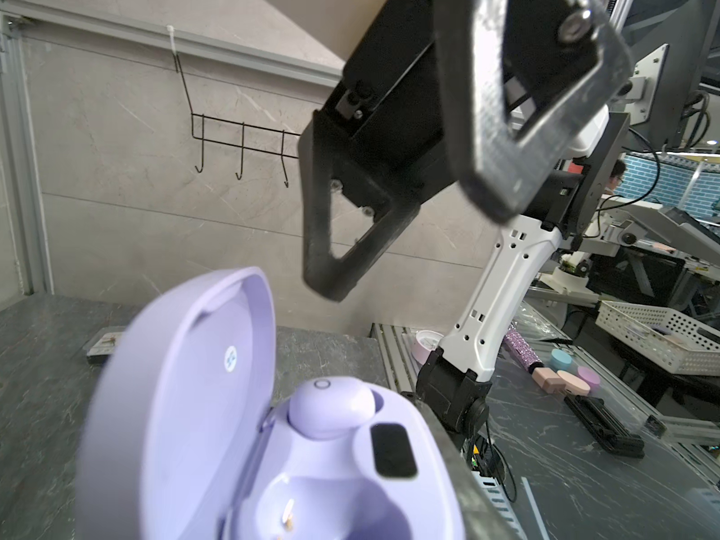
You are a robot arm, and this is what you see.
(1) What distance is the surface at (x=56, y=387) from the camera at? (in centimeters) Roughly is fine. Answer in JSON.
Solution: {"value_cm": 41}
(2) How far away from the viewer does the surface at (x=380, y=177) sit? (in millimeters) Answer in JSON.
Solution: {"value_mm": 145}
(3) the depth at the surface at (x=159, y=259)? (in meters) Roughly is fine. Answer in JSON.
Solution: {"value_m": 0.64}
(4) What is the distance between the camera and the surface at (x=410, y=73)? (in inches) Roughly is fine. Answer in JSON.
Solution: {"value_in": 5}
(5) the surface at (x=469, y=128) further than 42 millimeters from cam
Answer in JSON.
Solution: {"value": true}
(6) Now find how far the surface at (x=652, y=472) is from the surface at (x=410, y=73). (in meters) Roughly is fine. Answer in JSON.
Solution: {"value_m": 0.71}
